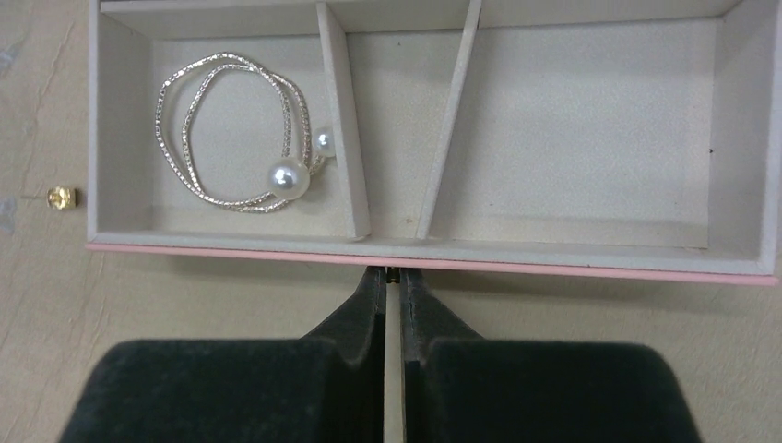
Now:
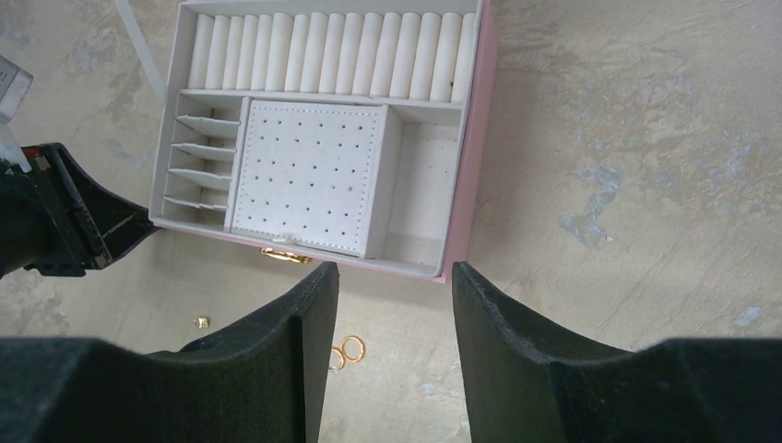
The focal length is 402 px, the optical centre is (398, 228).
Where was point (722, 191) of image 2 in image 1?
out of view
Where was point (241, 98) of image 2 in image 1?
out of view
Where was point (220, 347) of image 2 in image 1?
on the gripper
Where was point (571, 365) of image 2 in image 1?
on the gripper
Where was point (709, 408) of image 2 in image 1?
on the gripper
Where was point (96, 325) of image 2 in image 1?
out of view
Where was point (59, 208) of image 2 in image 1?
moved
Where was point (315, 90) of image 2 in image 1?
out of view
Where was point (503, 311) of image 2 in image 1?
on the gripper
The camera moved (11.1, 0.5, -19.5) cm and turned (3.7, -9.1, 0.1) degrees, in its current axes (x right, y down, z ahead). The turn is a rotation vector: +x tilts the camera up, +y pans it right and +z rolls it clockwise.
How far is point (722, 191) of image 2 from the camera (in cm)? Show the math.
Same point in image 1: out of view, so can't triangulate
Depth by eye ≈ 25.9 cm
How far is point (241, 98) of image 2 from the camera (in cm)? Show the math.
Same point in image 1: out of view, so can't triangulate
Depth by eye ≈ 28.7 cm
